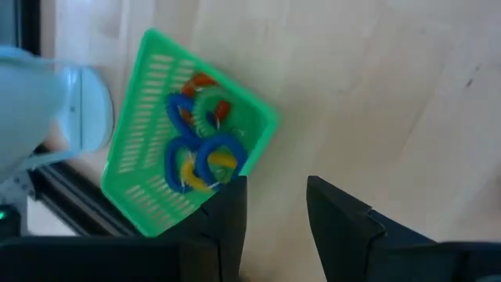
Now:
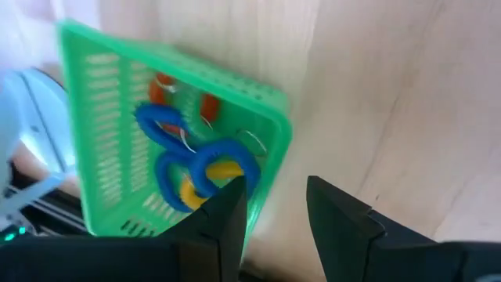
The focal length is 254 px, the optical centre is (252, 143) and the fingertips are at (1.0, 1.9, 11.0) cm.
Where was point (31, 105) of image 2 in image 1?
[77, 90]
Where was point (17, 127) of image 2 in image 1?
[61, 104]
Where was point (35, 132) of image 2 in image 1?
[71, 112]
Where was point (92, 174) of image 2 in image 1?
[120, 147]
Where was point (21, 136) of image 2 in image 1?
[60, 112]
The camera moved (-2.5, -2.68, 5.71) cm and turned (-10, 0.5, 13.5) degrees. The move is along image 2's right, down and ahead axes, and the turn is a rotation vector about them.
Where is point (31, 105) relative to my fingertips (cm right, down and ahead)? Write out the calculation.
Match in image 1: (77, 90)
Lens distortion: small
With the camera's turn undone = (77, 90) rotated by (10, -0.5, -13.5) degrees = (54, 87)
Shift in x = 54 - 31 = 23 px
Pixels from centre = 54 - 252 = -198 px
Depth = (focal length * move right - pixels from centre * move ahead) / shift = (254 * (-2.5) - (-198) * 5.71) / 23 = (-635 - (-1130.58)) / 23 = 495.58 / 23 = 21.5 cm
Right of the camera: about -19.0 cm
Down from the camera: about -3.3 cm
From the fingertips = (right, down, depth) - fingertips = (-19.0, -3.3, 21.5) - (1.0, 1.9, 11.0) = (-20.0, -5.2, 10.5) cm
Between the fingers? no
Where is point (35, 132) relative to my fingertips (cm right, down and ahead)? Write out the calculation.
Match in image 1: (71, 112)
Lens distortion: small
With the camera's turn undone = (71, 112) rotated by (10, -0.5, -13.5) degrees = (56, 111)
Shift in x = 56 - 35 = 21 px
Pixels from centre = 56 - 252 = -196 px
Depth = (focal length * move right - pixels from centre * move ahead) / shift = (254 * (-2.5) - (-196) * 5.71) / 21 = (-635 - (-1119.16)) / 21 = 484.16 / 21 = 23.1 cm
Right of the camera: about -20.0 cm
Down from the camera: about -1.0 cm
From the fingertips = (right, down, depth) - fingertips = (-20.0, -1.0, 23.1) - (1.0, 1.9, 11.0) = (-21.0, -2.9, 12.1) cm
Between the fingers? no
